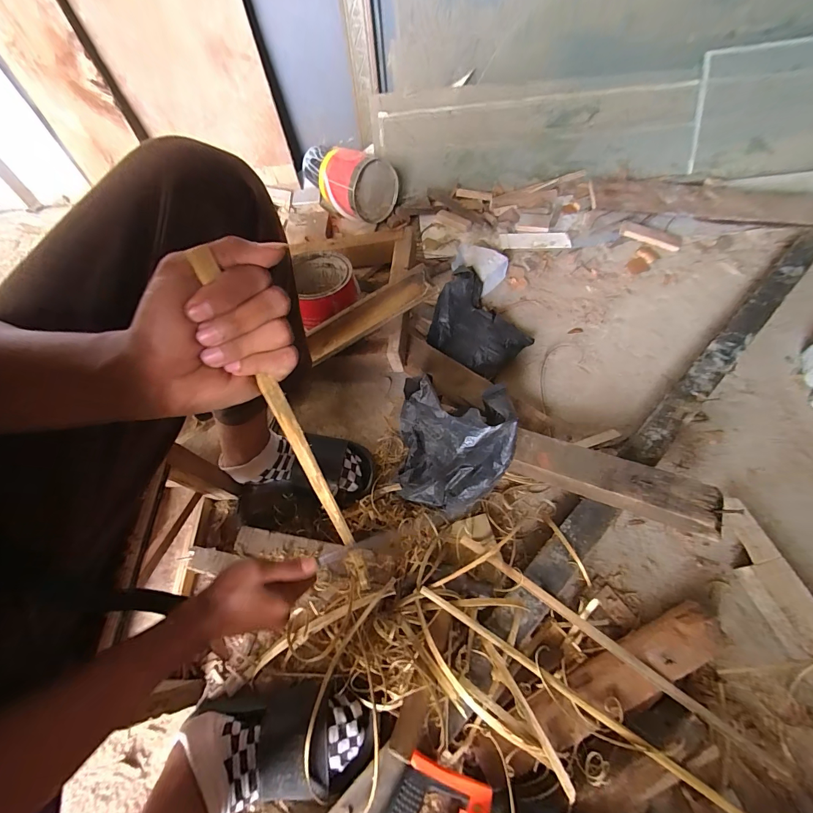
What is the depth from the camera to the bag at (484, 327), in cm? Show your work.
Opposite edges: (442, 287), (513, 361)
Physical size across the line of sight ≈ 22.2 cm
Size in the image = sqrt((513 - 442)^2 + (361 - 287)^2) = 103 px
Focal length ≈ 370 px
Distance from the camera = focal length * physical size / size in the image = 370 * 22.2 / 103 = 79.7 cm
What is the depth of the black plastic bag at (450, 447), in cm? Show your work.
Opposite edges: (427, 375), (427, 507)
Physical size across the line of sight ≈ 20.9 cm
Size in the image = 507 - 375 = 132 px
Distance from the camera = focal length * physical size / size in the image = 370 * 20.9 / 132 = 58.6 cm
